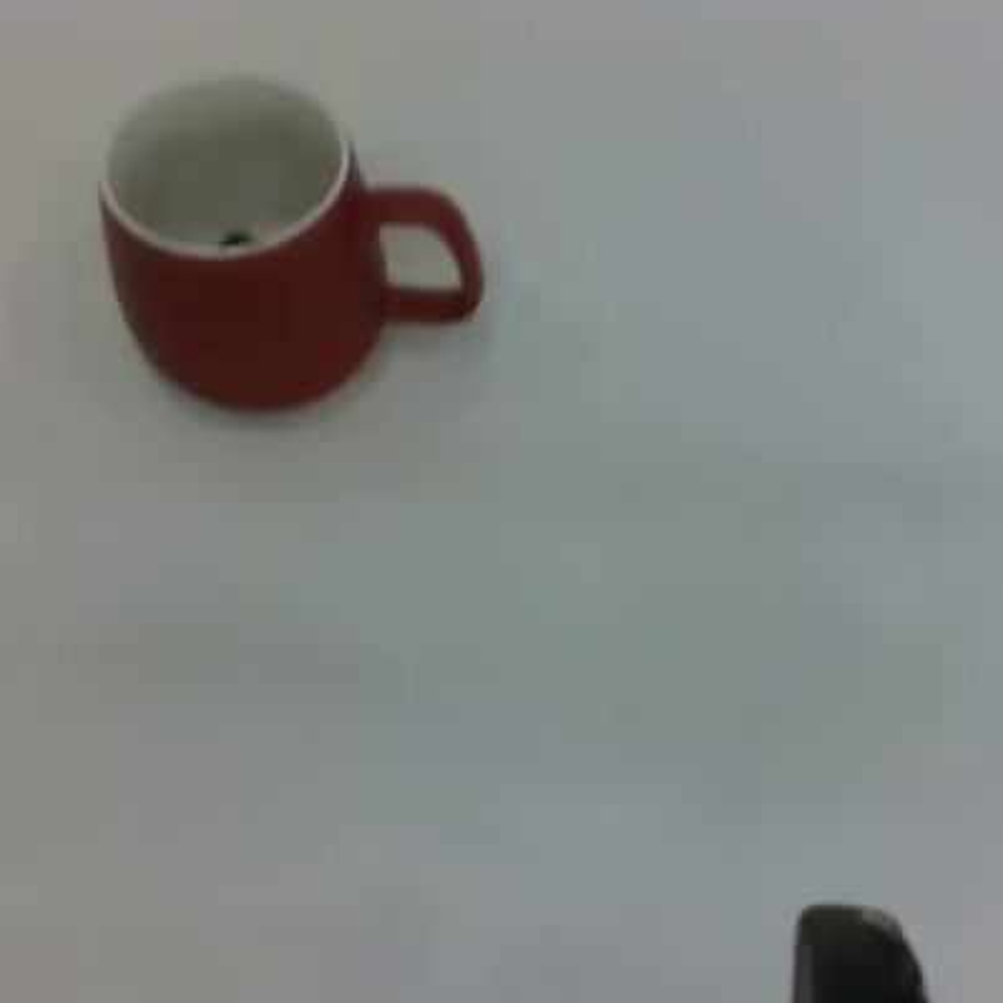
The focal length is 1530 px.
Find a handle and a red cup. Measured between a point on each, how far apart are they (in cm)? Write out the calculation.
Handle: at (418, 207), depth ≈ 51.6 cm
Red cup: at (245, 219), depth ≈ 56.9 cm
Difference across the image ≈ 6.9 cm
Depth difference = 56.9 - 51.6 = 5.3 cm
Straight-line distance = √(difference across the image² + depth difference²) = √(6.9² + 5.3²) = 8.7 cm
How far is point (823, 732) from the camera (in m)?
0.498
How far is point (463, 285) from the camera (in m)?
0.546
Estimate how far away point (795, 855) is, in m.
0.478
